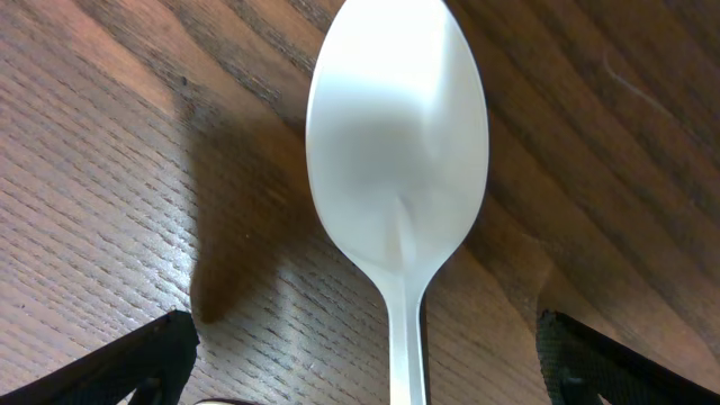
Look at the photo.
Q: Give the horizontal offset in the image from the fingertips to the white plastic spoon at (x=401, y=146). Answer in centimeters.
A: 0.9 centimetres to the right
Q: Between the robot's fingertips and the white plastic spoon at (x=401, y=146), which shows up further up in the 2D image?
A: The white plastic spoon at (x=401, y=146)
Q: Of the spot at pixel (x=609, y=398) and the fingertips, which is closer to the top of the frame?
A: The fingertips
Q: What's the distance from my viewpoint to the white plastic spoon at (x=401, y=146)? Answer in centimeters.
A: Approx. 7.8 centimetres
